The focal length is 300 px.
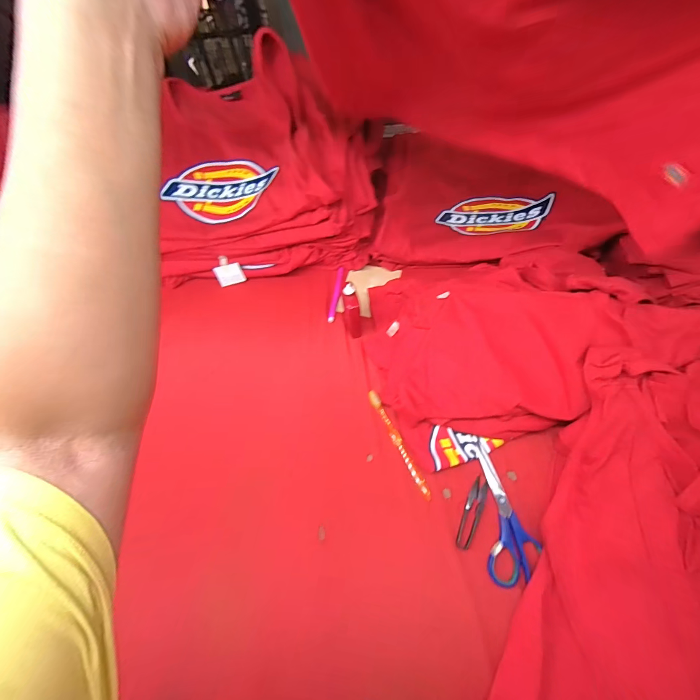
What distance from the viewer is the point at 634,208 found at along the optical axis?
1.206 feet

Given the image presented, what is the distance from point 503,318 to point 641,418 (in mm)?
203

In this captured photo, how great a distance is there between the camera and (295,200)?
0.532m

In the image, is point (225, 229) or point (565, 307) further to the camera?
point (225, 229)

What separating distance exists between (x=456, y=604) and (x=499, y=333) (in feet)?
1.167

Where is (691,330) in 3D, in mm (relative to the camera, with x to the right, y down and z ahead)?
(423, -24, 376)

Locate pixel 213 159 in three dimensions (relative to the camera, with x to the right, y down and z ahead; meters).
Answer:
(-0.278, -0.389, 0.620)

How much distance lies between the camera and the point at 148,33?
0.153 m

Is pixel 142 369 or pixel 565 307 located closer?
pixel 142 369

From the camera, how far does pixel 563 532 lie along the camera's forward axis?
1.259 ft

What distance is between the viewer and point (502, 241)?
0.596 metres

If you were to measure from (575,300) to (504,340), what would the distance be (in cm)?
11.3

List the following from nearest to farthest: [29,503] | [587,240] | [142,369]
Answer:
[29,503] < [142,369] < [587,240]

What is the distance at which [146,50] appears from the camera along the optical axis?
0.155 metres

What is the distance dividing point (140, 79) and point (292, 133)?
455 mm

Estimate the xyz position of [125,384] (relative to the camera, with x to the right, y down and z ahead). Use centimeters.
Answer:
(-13.0, 2.0, 17.7)

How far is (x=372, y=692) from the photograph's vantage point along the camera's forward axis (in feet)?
1.141

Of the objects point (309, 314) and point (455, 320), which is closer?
point (455, 320)

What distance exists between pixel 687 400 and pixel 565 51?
40.0 cm

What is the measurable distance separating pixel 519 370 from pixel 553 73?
12.95 inches

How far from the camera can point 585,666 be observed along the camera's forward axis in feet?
1.074

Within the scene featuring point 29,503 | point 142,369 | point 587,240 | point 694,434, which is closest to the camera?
point 29,503

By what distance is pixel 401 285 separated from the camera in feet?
1.818
